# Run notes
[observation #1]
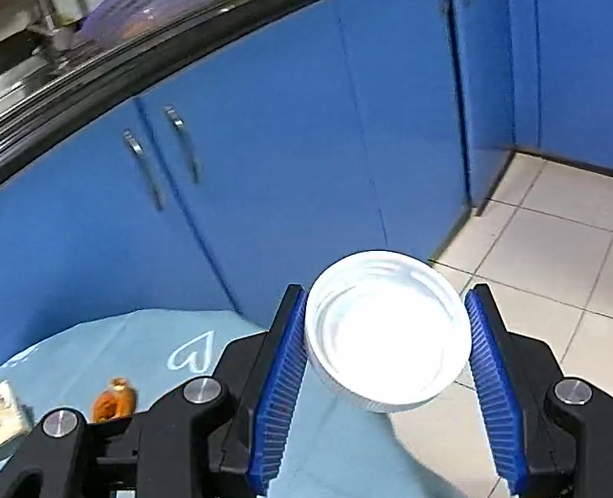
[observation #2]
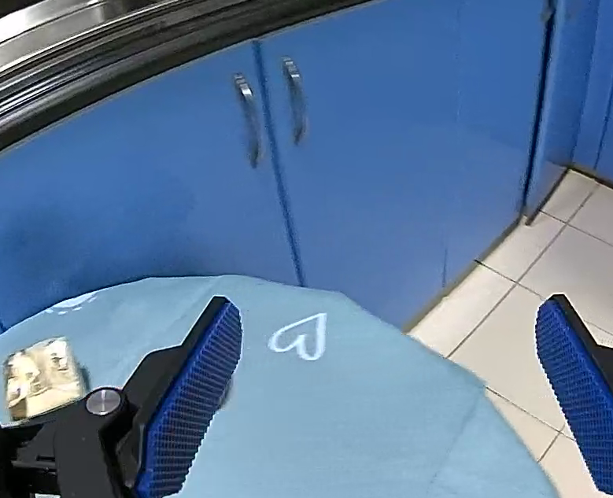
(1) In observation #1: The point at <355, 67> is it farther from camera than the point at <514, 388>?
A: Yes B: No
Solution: A: Yes
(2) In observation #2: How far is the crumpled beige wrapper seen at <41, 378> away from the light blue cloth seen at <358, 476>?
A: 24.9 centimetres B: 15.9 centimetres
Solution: A: 24.9 centimetres
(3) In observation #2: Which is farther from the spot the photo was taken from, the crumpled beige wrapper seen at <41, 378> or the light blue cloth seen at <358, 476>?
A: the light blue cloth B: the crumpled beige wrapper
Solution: B: the crumpled beige wrapper
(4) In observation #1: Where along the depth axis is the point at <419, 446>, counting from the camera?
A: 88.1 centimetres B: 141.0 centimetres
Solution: A: 88.1 centimetres
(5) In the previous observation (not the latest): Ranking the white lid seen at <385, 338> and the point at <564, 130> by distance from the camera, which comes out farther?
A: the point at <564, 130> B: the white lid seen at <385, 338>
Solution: A: the point at <564, 130>
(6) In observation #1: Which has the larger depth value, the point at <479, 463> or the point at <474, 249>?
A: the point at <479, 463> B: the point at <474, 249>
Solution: B: the point at <474, 249>
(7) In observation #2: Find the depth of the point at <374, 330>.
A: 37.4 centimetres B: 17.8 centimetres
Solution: A: 37.4 centimetres
